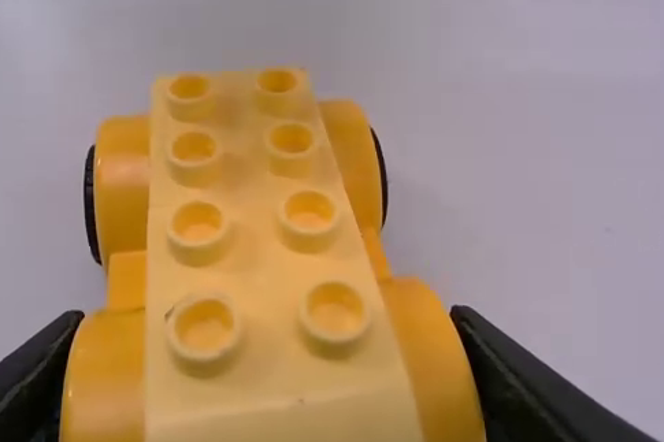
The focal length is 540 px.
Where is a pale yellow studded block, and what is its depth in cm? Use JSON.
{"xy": [275, 363], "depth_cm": 6.4}
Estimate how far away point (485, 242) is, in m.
0.13
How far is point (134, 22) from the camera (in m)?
0.20
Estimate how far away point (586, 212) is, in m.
0.14
